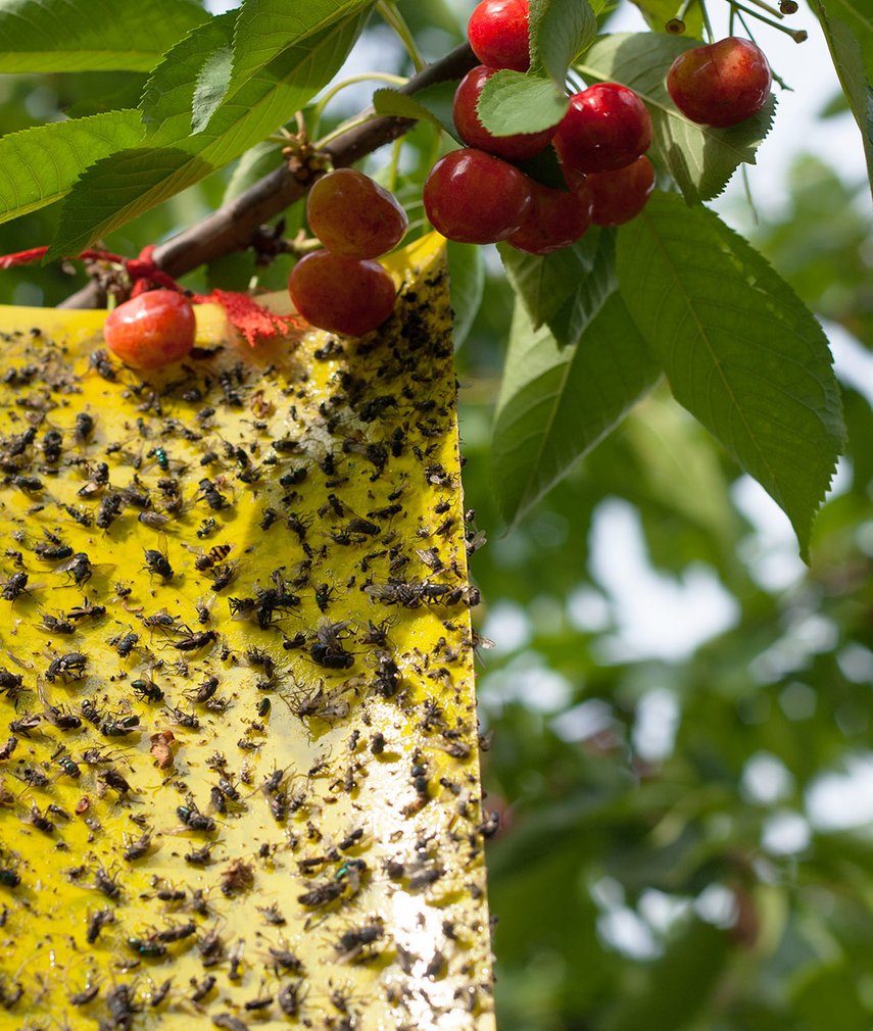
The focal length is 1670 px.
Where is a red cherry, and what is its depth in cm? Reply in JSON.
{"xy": [475, 197], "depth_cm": 30.1}
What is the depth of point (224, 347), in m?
0.34
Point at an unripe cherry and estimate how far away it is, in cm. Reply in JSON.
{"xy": [341, 293], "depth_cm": 32.2}
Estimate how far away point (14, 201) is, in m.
0.31
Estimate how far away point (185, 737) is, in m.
0.29
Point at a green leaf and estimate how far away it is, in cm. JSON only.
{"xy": [735, 350], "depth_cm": 35.1}
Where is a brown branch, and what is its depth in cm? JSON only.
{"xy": [281, 189], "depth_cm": 36.7}
